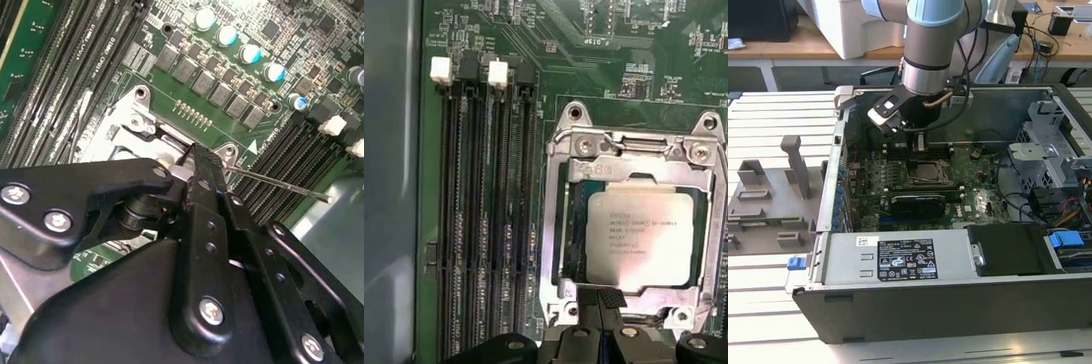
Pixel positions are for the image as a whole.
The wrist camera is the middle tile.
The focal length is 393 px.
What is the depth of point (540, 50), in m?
0.159
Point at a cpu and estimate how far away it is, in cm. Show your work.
Pixel: (640, 238)
Edge pixels: (586, 235), (692, 243)
Apparent size = sqrt((692 - 586)^2 + (243 - 235)^2) = 106 px
Real size ≈ 4.4 cm
Distance = focal length * real size / apparent size = 393 * 4.4 / 106 = 16.3 cm
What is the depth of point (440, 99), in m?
0.157
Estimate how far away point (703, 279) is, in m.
0.170
